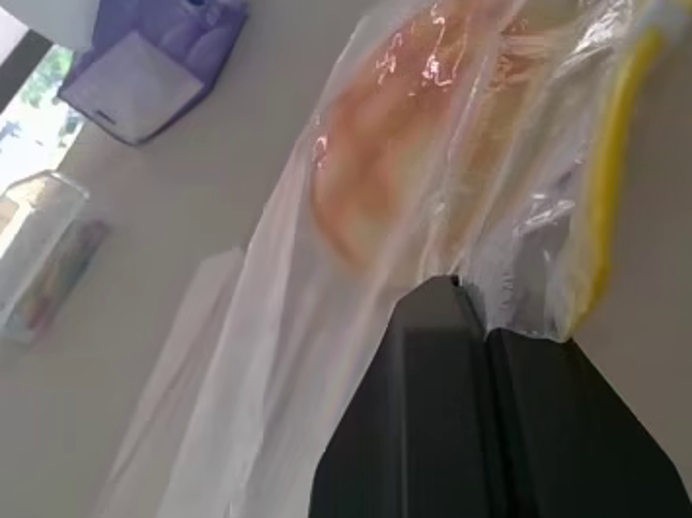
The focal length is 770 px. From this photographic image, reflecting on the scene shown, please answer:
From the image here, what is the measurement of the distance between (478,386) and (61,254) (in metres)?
0.430

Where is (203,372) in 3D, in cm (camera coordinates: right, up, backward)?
(-5.1, -4.1, -28.3)

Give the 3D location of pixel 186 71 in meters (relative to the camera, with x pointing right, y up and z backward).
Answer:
(-0.098, 0.115, -0.478)

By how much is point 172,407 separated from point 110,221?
230 mm

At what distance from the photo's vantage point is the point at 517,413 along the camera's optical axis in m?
0.068

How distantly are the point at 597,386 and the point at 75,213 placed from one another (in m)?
0.434

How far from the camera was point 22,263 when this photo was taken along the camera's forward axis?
496mm

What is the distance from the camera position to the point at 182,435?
10.54 inches

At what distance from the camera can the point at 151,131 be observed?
0.529 meters

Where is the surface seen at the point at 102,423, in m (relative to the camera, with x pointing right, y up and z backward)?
(-0.099, -0.068, -0.323)

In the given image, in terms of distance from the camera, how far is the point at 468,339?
0.077m

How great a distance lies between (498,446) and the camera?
0.069m

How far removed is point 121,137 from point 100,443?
0.283 metres

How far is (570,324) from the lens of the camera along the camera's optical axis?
0.345 feet

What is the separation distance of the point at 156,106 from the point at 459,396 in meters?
0.470

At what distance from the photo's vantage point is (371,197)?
0.188 m

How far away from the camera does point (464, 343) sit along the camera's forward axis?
76 mm
